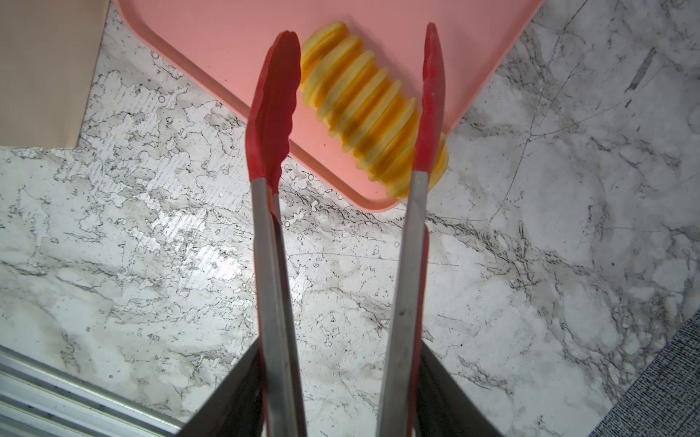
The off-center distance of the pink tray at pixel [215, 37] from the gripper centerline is 9.6 cm left.
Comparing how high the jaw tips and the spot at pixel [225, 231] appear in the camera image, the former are lower.
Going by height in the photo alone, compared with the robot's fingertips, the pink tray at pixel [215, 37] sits higher.
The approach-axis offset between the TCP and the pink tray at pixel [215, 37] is 17.1 cm.
